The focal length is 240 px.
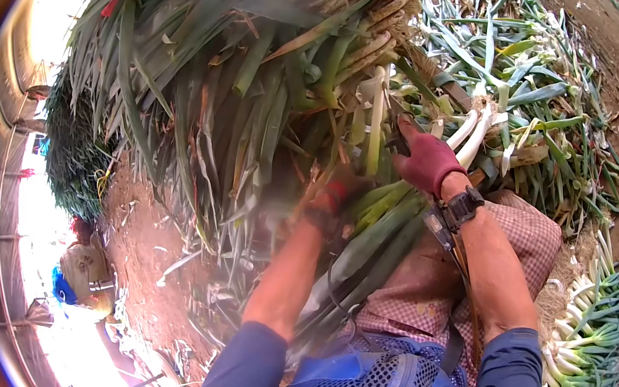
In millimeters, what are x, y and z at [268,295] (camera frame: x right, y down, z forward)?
(-58, 140, 298)

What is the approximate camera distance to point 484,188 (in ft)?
1.650

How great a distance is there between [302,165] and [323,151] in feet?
0.199

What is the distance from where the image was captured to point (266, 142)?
1.438 feet

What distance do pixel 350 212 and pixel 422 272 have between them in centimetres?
16.2

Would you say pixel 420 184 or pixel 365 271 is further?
pixel 365 271

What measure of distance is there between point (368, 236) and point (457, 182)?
17.1 cm

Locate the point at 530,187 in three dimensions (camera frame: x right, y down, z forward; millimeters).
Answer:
(665, -18, 472)

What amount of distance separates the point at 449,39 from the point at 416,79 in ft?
1.314

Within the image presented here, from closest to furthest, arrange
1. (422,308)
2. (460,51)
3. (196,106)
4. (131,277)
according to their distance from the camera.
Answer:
(422,308), (196,106), (460,51), (131,277)

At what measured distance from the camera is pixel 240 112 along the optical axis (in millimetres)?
442

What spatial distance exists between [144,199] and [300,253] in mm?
1397

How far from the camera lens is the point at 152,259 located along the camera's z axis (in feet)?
3.973

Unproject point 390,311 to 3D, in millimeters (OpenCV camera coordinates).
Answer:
(135, 202, 348)

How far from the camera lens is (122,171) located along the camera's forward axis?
142.9 centimetres

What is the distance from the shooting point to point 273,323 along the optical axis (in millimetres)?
280

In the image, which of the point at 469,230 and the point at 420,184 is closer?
the point at 469,230

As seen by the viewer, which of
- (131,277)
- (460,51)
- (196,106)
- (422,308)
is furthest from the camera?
(131,277)

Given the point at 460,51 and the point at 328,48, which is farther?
the point at 460,51

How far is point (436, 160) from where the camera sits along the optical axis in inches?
11.30

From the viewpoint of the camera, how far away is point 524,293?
0.161 metres

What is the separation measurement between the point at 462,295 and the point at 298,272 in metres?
0.290

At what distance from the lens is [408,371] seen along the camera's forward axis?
0.184m
